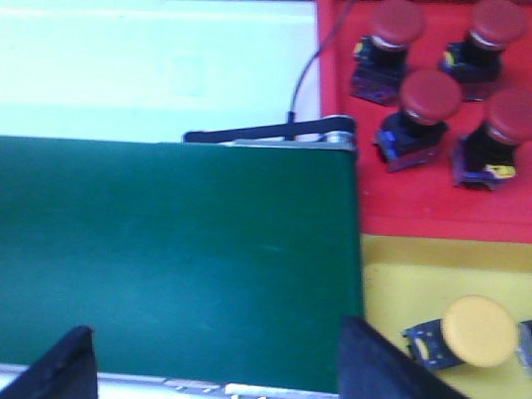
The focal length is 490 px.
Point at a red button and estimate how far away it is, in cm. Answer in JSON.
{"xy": [397, 22], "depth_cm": 33.8}
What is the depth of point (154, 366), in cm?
26.8
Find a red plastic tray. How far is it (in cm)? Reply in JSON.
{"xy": [409, 202], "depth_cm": 37.1}
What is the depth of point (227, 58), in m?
0.43
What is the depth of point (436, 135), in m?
0.35
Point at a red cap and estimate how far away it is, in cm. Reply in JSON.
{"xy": [429, 93], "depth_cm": 31.7}
